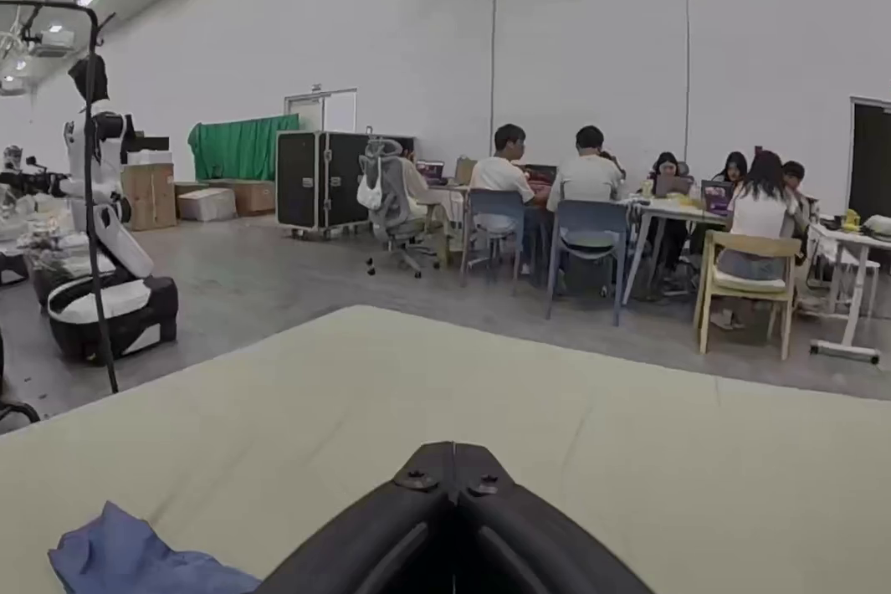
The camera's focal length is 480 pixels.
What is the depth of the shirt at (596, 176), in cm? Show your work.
Actual size ≈ 46.2 cm
Endpoints: (553, 185), (621, 172)
Size in the image = √((621 - 553)² + (185 - 172)²) = 69 px
Depth = focal length · actual size / size in the image = 480 · 46.2 / 69 = 321.4 cm
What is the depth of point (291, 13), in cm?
773.5
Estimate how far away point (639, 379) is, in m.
1.105
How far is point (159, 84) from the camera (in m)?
9.997
